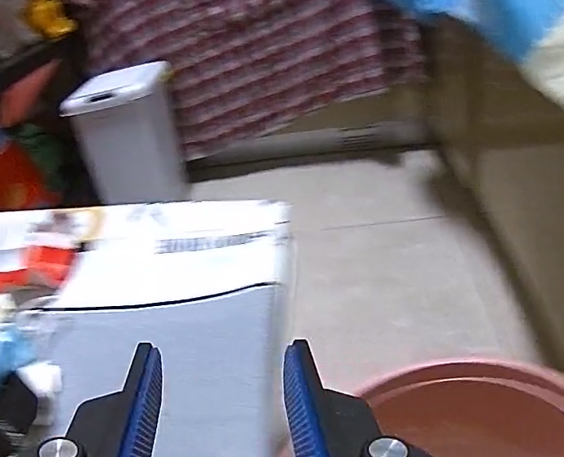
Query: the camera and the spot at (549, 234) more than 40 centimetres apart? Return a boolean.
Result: true
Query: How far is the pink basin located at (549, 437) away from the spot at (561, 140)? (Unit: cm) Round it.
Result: 33
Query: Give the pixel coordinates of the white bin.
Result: (132, 135)
